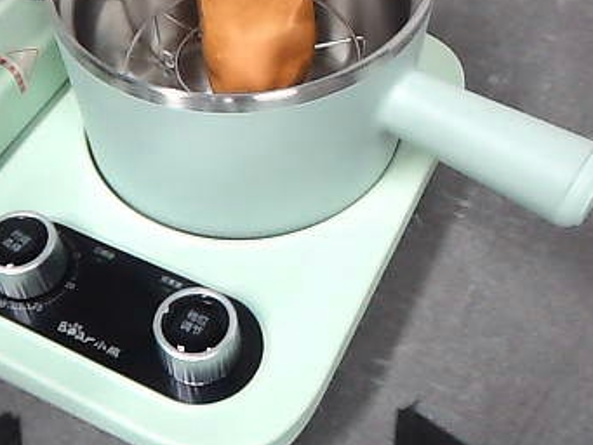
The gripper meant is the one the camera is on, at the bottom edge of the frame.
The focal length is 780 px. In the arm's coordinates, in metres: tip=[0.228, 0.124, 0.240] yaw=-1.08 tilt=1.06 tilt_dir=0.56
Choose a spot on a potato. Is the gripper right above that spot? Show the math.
Potato: pixel (256, 2)
Where the gripper would land: below the picture
Error right in the picture: about 0.013 m
Error up in the picture: about 0.214 m
Picture right, in the arm's axes = (cos(yaw), sin(yaw)) = (cos(-1.08), sin(-1.08)) = (0.471, -0.882)
Picture up, in the arm's axes = (-sin(yaw), cos(yaw)) = (0.882, 0.471)
Move = error right * picture right + error up * picture up = 0.013 * (0.471, -0.882) + 0.214 * (0.882, 0.471) = (0.195, 0.089) m
New position = tip + move = (0.228, 0.124) + (0.195, 0.089) = (0.423, 0.213) m
Length of the move = sqrt(0.195^2 + 0.089^2) = 0.214 m
Lined up (within 0.02 m)? 0.214 >= 0.02, so no
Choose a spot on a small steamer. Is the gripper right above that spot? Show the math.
Small steamer: pixel (240, 167)
Where the gripper would land: below the picture
Error right in the picture: about 0.002 m
Error up in the picture: about 0.163 m
Picture right, in the arm's axes = (cos(yaw), sin(yaw)) = (cos(-1.08), sin(-1.08)) = (0.471, -0.882)
Picture up, in the arm's axes = (-sin(yaw), cos(yaw)) = (0.882, 0.471)
Move = error right * picture right + error up * picture up = 0.002 * (0.471, -0.882) + 0.163 * (0.882, 0.471) = (0.145, 0.075) m
New position = tip + move = (0.228, 0.124) + (0.145, 0.075) = (0.373, 0.199) m
Length of the move = sqrt(0.145^2 + 0.075^2) = 0.163 m
Lined up (within 0.02 m)? 0.163 >= 0.02, so no
